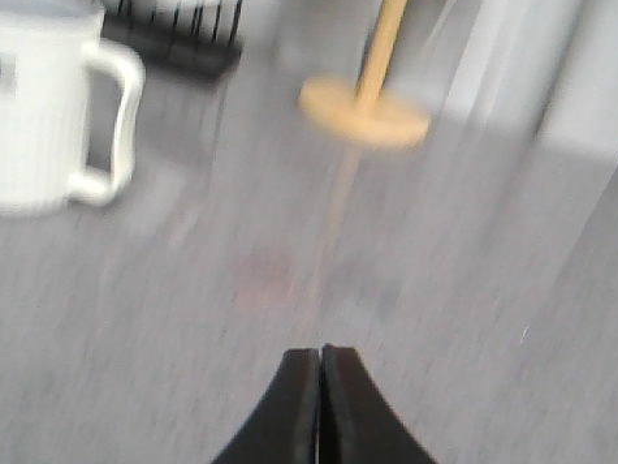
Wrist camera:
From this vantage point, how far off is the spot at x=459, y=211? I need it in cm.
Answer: approx. 49.8cm
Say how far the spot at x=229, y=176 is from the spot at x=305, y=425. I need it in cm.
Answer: approx. 37.4cm
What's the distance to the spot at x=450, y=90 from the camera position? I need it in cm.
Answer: approx. 73.2cm
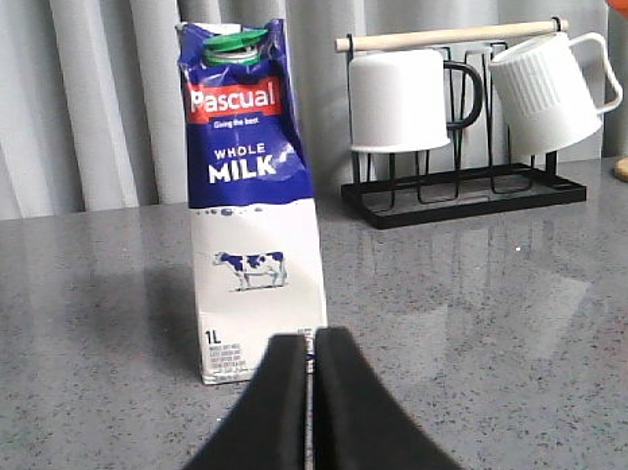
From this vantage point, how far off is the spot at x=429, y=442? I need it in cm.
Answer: approx. 8.0cm
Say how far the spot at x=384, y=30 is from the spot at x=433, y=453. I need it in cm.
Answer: approx. 75.5cm
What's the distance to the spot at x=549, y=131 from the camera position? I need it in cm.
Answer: approx. 62.1cm
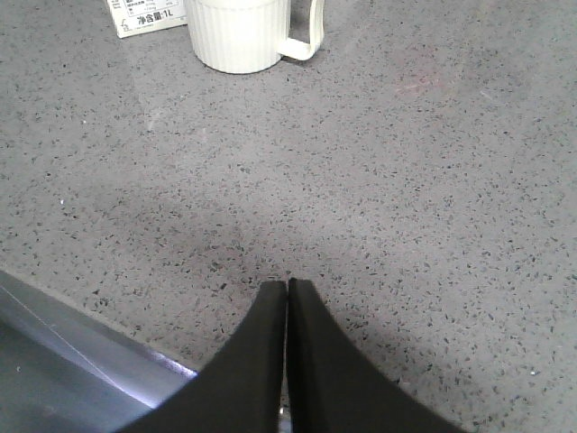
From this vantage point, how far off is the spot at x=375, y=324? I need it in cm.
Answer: approx. 22.3cm
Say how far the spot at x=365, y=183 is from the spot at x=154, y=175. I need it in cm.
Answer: approx. 13.1cm
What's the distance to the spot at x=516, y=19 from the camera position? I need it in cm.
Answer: approx. 39.1cm
